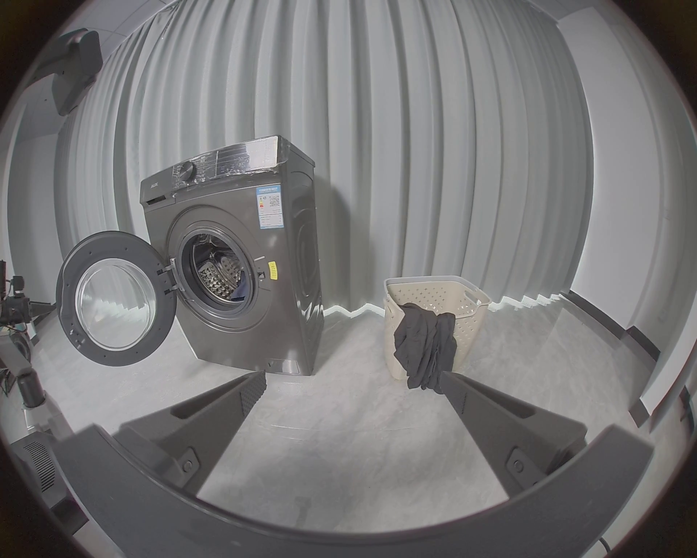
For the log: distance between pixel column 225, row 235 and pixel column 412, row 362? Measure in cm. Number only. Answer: 67.8
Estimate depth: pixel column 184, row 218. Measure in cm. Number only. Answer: 47.0
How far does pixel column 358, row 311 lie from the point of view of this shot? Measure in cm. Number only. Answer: 117.2
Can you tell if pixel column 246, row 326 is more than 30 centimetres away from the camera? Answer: Yes.
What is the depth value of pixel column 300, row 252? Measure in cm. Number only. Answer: 58.9
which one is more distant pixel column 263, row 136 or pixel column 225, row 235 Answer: pixel column 263, row 136
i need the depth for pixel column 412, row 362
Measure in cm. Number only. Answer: 53.2
